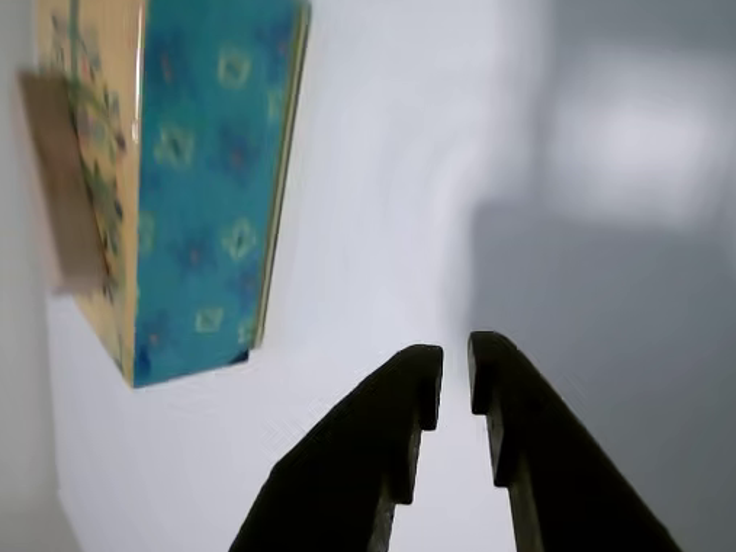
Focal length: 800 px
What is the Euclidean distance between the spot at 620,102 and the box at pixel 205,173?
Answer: roughly 0.122 m
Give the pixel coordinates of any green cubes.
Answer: can't see any green cubes
